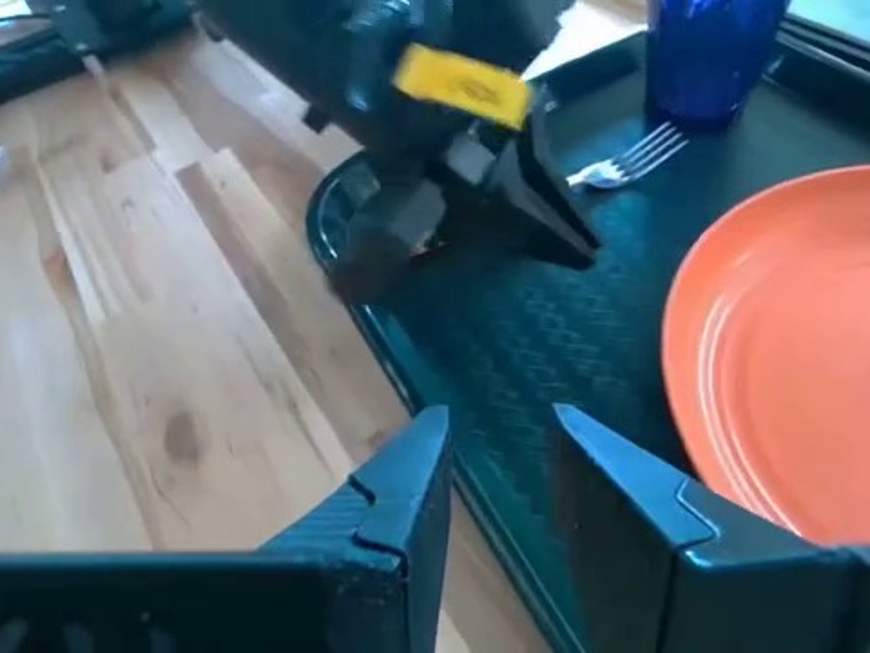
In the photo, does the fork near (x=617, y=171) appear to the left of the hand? no
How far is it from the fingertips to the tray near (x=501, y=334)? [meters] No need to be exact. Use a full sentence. The distance from the fingertips to the tray near (x=501, y=334) is 0.20 meters.
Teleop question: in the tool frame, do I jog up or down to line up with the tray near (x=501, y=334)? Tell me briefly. It's down.
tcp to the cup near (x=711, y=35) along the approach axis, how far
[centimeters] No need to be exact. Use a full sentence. The approach-axis offset between the TCP and the cup near (x=711, y=35) is 28 centimeters.
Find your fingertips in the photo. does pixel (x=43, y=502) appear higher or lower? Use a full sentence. Pixel (x=43, y=502) is lower in the photo.
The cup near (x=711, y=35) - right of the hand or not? yes
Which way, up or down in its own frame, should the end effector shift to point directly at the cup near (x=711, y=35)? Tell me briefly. Move the gripper up.
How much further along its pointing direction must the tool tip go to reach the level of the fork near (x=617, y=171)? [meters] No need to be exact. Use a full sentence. The along-axis distance from the fingertips to the fork near (x=617, y=171) works out to 0.29 meters.
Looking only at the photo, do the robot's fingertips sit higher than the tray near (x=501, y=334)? No.
